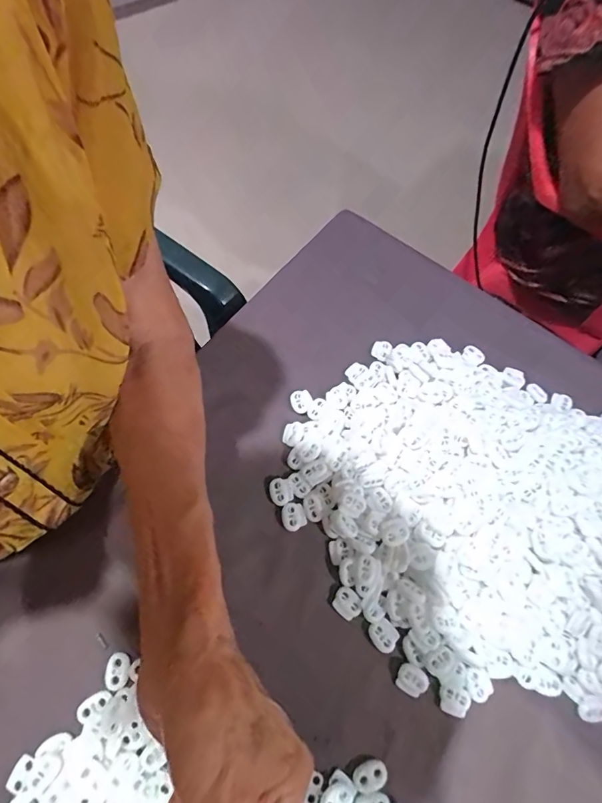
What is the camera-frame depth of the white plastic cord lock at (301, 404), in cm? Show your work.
Edges: (302, 390), (302, 414)
Actual size parallel to the image plane ~ 2.2 cm
Apparent size = 414 - 390 = 24 px
Focal length ~ 430 px
Depth = focal length * actual size / apparent size = 430 * 2.2 / 24 = 39.4 cm
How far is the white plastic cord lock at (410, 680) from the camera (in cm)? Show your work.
Edges: (397, 671), (427, 689)
Actual size parallel to the image plane ~ 2.5 cm
Apparent size = sqrt((427 - 397)**2 + (689 - 671)**2) = 35 px
Depth = focal length * actual size / apparent size = 430 * 2.5 / 35 = 30.7 cm
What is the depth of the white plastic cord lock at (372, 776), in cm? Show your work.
Edges: (370, 759), (370, 793)
Actual size parallel to the image plane ~ 2.3 cm
Apparent size = 793 - 759 = 34 px
Depth = focal length * actual size / apparent size = 430 * 2.3 / 34 = 29.1 cm
